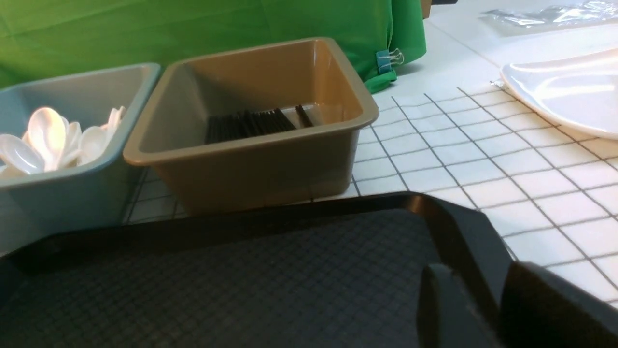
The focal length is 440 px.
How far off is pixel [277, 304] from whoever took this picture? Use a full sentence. Pixel [277, 304] appears at a camera distance of 335mm.
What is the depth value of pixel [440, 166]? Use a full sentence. The z-distance from the camera to pixel [440, 166] is 470mm.
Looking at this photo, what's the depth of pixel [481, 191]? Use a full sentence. In camera coordinates, pixel [481, 191] has a depth of 424mm.
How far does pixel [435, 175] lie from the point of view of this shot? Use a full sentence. The camera is separated from pixel [435, 175] by 456mm.
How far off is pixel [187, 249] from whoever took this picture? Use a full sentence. The camera depth at pixel [187, 249] is 405mm.
